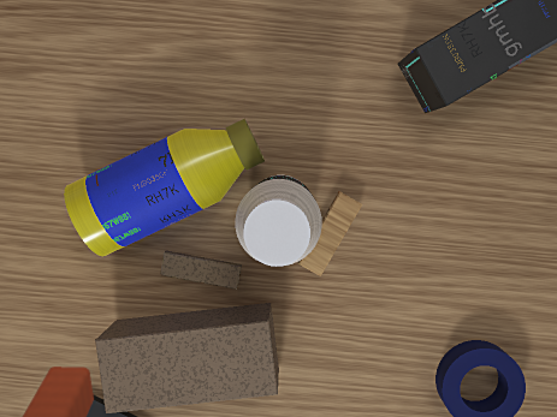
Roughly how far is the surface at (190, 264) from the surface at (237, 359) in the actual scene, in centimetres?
7.4
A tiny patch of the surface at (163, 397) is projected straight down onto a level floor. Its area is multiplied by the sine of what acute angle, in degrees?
90
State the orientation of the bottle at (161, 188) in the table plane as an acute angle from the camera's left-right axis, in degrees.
25
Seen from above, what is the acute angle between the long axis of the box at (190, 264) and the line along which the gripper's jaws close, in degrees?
10
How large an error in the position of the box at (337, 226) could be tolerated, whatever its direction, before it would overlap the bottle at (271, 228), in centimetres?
0.6
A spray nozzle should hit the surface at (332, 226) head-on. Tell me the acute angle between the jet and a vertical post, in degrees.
0
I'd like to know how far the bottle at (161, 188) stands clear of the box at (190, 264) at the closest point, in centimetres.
1.9
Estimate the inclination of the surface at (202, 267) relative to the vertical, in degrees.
89
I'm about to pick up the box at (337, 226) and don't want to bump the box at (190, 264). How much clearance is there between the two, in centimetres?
3.9
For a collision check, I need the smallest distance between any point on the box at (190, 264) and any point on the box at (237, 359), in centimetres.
1.3
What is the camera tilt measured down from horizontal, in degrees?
85
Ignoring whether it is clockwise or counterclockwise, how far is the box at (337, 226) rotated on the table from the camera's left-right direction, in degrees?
60
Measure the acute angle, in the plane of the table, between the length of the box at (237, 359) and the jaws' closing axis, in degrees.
7
